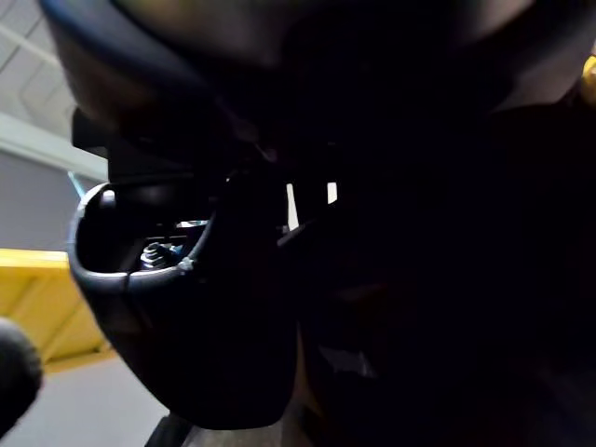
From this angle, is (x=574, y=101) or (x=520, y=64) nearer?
(x=520, y=64)

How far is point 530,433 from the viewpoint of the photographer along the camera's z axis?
0.268 feet

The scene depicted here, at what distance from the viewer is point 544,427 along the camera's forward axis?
0.081m

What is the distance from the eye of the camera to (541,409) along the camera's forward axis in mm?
81

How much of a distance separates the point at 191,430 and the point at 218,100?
0.160 metres

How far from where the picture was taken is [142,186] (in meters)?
0.074

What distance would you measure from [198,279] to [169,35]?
4.5 cm

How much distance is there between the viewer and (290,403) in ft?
0.296

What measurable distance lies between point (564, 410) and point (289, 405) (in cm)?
8.2

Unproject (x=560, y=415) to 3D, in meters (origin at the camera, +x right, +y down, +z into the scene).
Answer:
(0.075, 0.055, 0.080)

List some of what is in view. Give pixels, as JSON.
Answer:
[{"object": "shelf", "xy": [37, 308]}]

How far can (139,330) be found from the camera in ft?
0.200

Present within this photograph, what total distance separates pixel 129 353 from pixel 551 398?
0.116 metres

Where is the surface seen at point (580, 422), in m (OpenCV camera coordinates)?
(0.081, 0.057, 0.079)

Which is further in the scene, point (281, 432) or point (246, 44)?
point (281, 432)

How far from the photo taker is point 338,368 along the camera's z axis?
0.309 ft

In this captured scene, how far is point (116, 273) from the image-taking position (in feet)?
0.200

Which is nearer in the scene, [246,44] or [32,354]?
[246,44]
